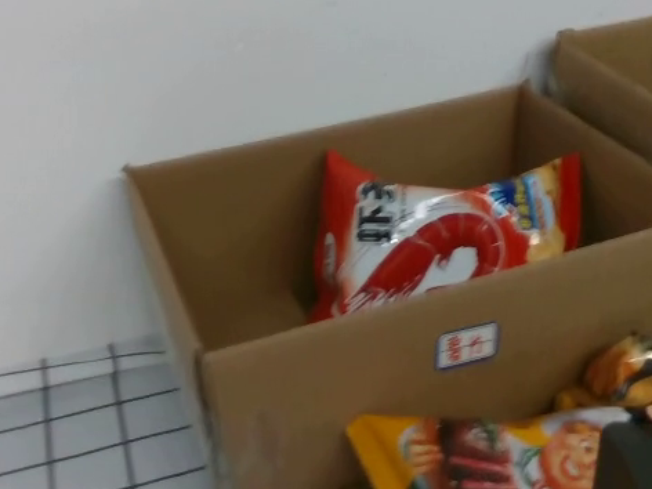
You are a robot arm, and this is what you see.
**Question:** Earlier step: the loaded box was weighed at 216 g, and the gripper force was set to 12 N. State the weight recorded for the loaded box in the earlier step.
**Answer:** The loaded box weighed 216 g.

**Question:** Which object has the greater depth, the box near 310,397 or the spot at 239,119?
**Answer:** The spot at 239,119 is the more distant one.

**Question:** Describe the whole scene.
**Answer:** An open brown box against a pale wall holds a red and white snack bag with a curled shrimp pictured on it. In front of the box is a yellow snack bag with a cartoon face, and part of another box shows at the upper right. A pale surface with a dark grid pattern is visible at the lower left.

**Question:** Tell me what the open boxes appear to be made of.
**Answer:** Brown cardboard.

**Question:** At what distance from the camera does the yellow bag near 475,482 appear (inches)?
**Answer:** Estimated at 15.2 inches.

